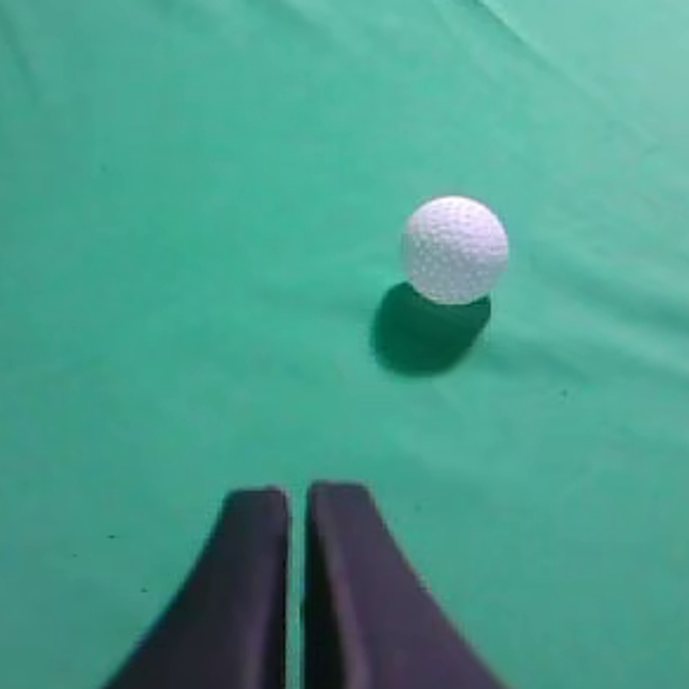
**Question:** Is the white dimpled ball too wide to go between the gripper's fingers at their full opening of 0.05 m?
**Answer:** no

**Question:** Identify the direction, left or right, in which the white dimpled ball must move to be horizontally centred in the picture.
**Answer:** left

